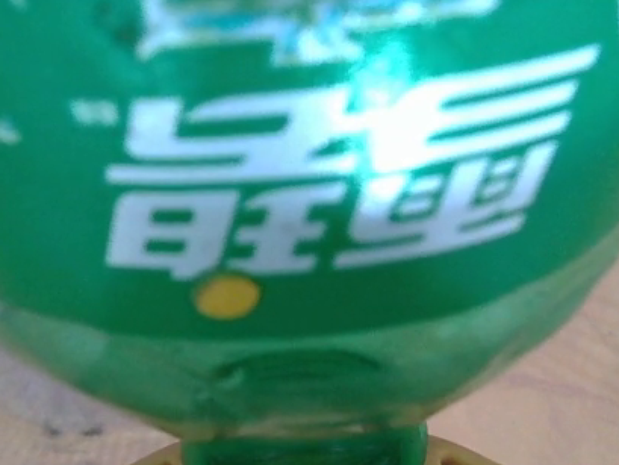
Distance of the point at (618, 376) from camera < 50 cm? (yes/no)
Yes.
in the picture how much farther away the point at (463, 426) is than the point at (224, 459)
About 18.5 cm.
Guess how far the point at (143, 444) is from the lens.
About 23.2 cm.
How far is the point at (616, 367) from me, looking through this camera?
About 26.2 cm.
Give the depth of the point at (618, 462) relative to the camera.
About 26.9 cm.
the depth at the point at (557, 394)?
About 26.0 cm.
Checking: how far is the point at (557, 394) from the point at (618, 376)?
About 2.9 cm.
